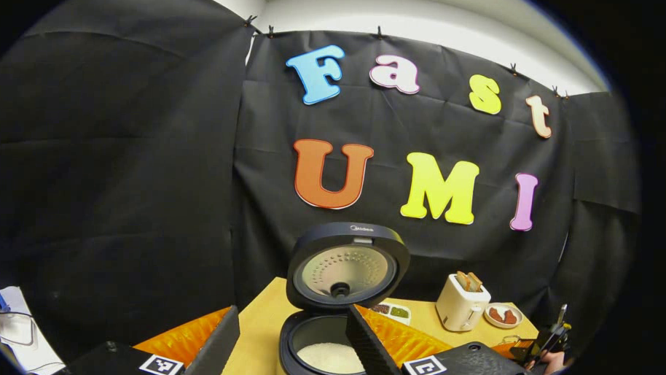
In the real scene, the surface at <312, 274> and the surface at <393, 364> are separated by 34.9 centimeters, point to point.
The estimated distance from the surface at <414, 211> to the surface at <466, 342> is 61.4 centimeters.
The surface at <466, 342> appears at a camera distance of 47.2 centimeters.
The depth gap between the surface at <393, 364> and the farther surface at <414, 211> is 85.3 centimeters.
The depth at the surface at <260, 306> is 59.2 centimeters.
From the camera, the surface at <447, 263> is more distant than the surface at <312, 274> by 48.4 centimeters.
